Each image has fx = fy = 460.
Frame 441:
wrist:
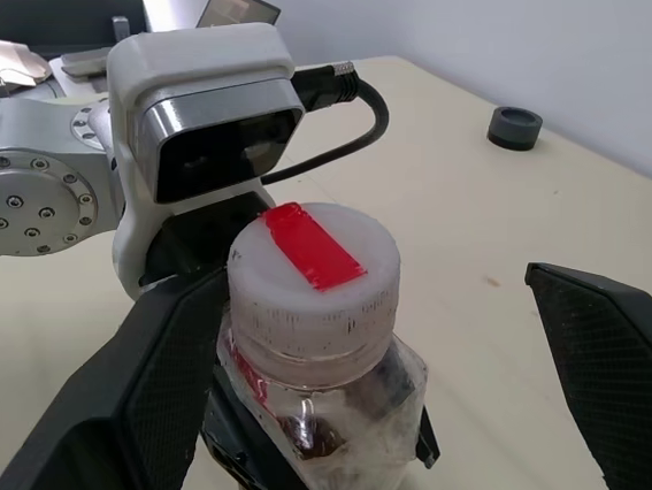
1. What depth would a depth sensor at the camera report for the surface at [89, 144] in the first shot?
195 millimetres
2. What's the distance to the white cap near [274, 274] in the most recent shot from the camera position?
100 millimetres
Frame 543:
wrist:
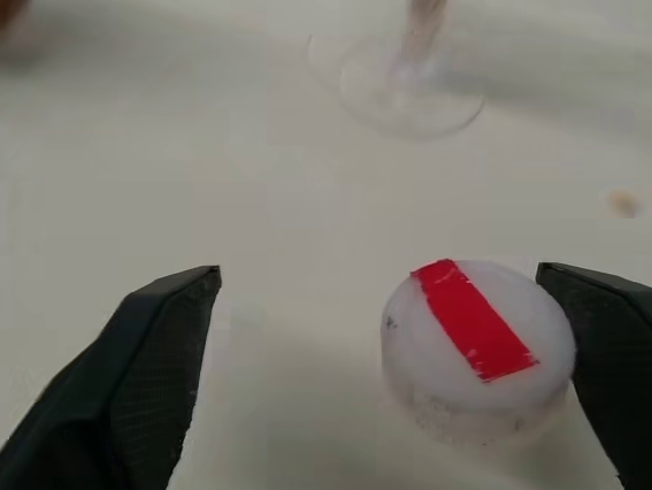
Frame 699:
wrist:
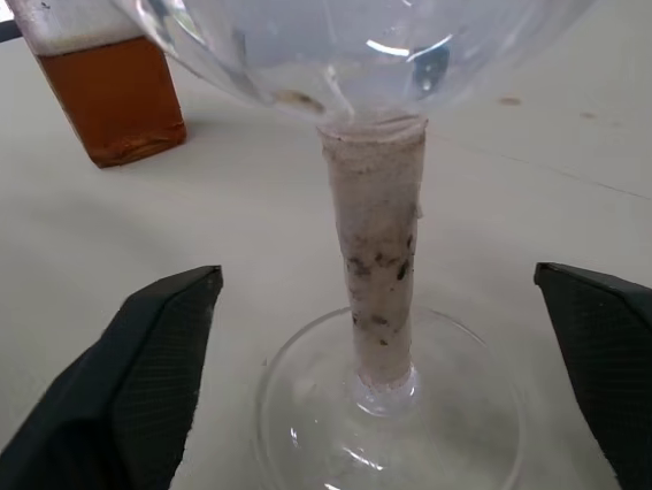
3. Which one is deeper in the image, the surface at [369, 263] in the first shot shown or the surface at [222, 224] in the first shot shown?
The surface at [222, 224] in the first shot shown
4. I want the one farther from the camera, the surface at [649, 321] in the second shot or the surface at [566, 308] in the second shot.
The surface at [566, 308] in the second shot
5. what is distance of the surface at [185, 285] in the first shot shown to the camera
84 millimetres
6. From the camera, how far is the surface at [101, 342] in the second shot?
66 millimetres
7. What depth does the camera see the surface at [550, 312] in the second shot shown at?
82 millimetres
